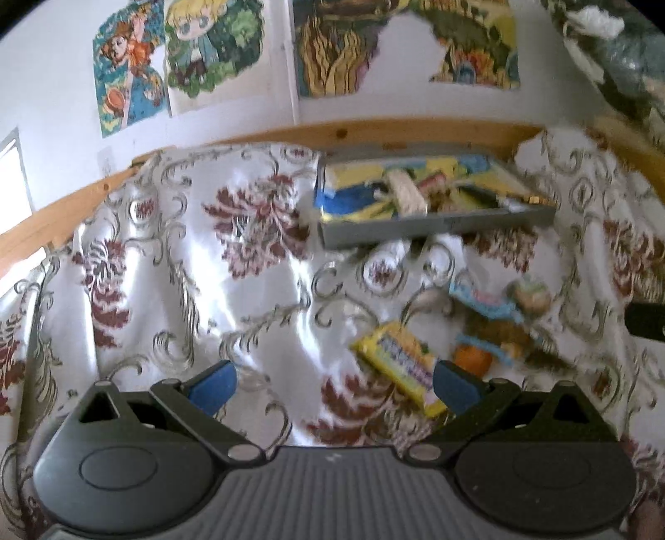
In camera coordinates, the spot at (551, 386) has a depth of 21cm.
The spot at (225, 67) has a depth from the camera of 53cm.
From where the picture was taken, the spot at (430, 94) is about 57cm away.
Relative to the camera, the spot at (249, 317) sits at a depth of 32cm.
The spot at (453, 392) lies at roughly 11cm from the camera.
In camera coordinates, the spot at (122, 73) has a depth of 51cm.
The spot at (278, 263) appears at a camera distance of 37cm.
